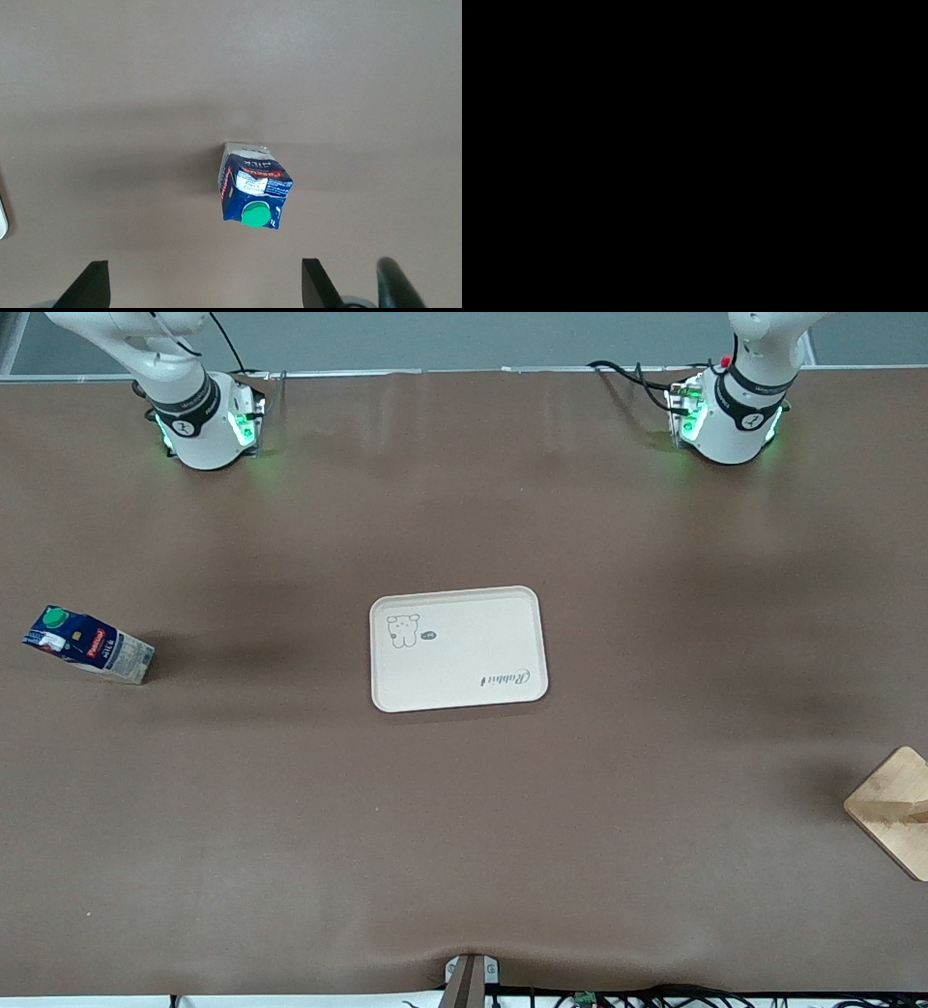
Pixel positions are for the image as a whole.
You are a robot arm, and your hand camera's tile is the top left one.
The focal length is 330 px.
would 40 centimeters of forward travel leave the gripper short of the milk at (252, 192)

no

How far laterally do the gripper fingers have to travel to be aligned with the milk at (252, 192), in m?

Roughly 0.041 meters to the right for the milk at (252, 192).

